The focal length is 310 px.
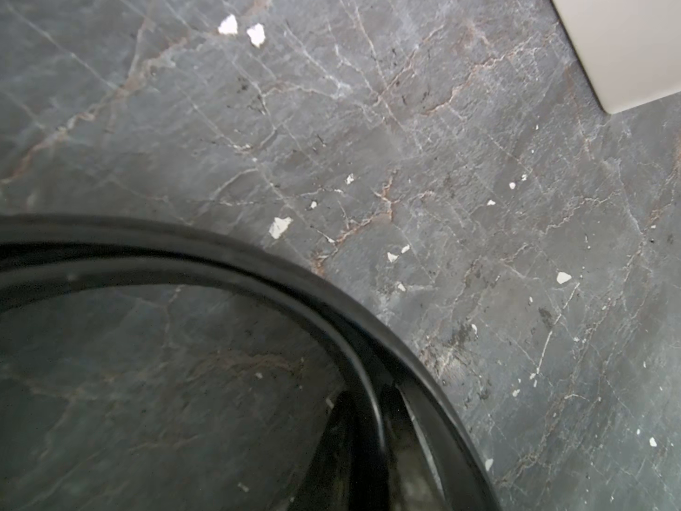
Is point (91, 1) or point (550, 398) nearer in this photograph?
point (91, 1)

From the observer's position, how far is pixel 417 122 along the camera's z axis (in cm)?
10.0

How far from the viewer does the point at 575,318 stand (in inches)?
4.86

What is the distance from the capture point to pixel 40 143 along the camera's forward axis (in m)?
0.072

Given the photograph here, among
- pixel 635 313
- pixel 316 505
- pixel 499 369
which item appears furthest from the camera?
pixel 635 313

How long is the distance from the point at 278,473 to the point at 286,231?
0.060 m

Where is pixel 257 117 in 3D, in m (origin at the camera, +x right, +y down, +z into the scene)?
(-0.022, -0.035, 0.085)

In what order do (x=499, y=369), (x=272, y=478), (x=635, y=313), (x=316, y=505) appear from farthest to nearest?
(x=635, y=313), (x=499, y=369), (x=272, y=478), (x=316, y=505)

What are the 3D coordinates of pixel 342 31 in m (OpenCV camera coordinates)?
(0.001, -0.063, 0.092)

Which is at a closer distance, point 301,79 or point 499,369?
point 301,79

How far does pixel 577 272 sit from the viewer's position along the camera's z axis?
124 millimetres

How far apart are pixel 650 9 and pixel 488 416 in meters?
0.147

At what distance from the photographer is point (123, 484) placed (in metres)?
0.077

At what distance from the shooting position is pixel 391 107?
9.7 centimetres

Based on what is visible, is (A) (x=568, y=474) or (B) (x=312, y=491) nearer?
(B) (x=312, y=491)

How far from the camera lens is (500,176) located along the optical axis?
0.111m

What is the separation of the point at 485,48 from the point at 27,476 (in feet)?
0.552

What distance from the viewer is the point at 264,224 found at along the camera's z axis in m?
0.086

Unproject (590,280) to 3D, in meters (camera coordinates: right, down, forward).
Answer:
(0.108, 0.010, 0.126)

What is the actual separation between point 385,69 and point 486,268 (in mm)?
72

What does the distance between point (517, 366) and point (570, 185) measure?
0.242 feet

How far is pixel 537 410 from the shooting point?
0.383 ft
